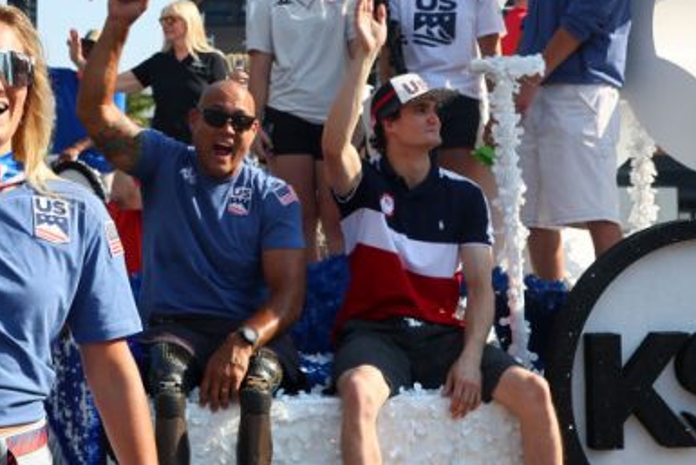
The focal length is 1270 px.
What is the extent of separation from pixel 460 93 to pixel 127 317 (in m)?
3.07

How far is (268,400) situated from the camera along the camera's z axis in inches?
144

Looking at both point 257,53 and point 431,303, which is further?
point 257,53

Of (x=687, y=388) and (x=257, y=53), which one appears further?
(x=257, y=53)

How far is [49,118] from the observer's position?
2.53m

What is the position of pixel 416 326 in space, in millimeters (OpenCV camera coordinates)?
(213, 293, 4034)

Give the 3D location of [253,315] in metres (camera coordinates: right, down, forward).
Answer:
(-0.29, 0.26, 3.96)

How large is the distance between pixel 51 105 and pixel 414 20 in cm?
321

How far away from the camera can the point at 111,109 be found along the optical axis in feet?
12.9

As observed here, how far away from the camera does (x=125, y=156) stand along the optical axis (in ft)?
13.6

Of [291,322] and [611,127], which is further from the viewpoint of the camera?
[611,127]

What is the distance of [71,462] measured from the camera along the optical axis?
4.96 meters

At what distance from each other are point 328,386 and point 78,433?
1.16 m

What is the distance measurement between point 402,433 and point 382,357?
0.23 m

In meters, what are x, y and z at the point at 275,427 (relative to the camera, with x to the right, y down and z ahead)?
(-0.21, 0.56, 3.72)

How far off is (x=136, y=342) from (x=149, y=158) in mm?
629

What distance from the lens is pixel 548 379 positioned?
405 centimetres

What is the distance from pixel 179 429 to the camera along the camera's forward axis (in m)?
3.58

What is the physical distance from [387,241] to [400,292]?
0.17 m

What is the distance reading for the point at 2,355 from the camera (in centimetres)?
229

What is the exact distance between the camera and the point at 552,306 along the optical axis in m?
4.57
